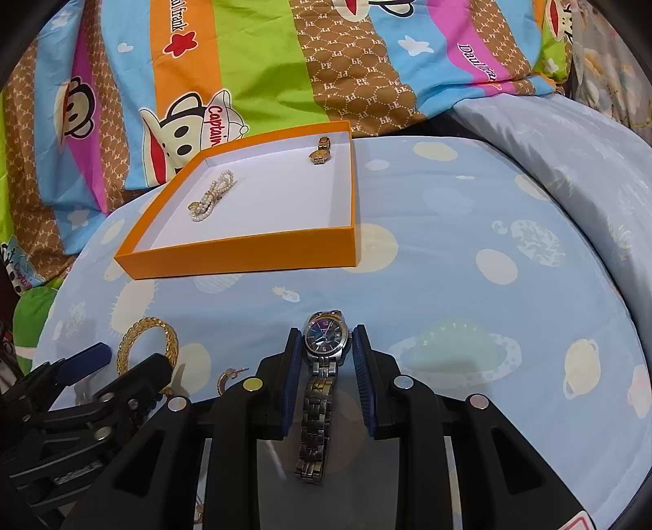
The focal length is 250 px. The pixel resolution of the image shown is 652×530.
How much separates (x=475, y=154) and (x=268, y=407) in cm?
30.8

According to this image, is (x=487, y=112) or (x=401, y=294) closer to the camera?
(x=401, y=294)

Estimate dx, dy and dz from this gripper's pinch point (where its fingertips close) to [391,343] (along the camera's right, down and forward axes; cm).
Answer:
(3.1, -0.2, -0.9)

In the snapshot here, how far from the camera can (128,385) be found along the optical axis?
0.264 feet

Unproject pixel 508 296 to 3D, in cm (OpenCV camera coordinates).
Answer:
(10.7, 1.3, 12.1)

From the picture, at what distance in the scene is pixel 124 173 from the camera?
1.175 feet

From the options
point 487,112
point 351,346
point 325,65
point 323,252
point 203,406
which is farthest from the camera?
point 325,65

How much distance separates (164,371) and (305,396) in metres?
0.077

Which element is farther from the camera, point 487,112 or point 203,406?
point 487,112

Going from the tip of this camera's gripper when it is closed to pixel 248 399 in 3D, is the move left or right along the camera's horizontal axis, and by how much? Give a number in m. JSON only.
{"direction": "left", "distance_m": 0.025}

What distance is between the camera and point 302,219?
0.195 m

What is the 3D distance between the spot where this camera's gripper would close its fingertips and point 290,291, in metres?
0.041

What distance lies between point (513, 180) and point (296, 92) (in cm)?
34.7

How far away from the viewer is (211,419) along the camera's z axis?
0.202ft

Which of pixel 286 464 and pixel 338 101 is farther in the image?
pixel 338 101

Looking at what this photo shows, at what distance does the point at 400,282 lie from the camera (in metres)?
0.142

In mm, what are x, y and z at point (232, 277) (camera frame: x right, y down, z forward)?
(-65, 2, 167)

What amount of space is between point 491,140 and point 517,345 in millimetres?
269

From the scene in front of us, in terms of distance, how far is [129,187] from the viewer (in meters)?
0.362

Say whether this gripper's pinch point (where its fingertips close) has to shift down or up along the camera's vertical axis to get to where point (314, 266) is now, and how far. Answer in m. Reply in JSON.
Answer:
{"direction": "up", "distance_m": 0.041}

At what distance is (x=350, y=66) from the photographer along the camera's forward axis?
0.306 metres

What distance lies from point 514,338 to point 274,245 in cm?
14.7

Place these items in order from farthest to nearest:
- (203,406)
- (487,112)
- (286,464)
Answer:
(487,112) → (286,464) → (203,406)

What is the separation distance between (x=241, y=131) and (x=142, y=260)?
0.987 feet

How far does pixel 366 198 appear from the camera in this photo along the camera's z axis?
199mm

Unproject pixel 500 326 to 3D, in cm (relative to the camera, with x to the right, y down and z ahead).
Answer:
(9.3, 2.8, 11.2)

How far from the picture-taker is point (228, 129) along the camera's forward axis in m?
0.356
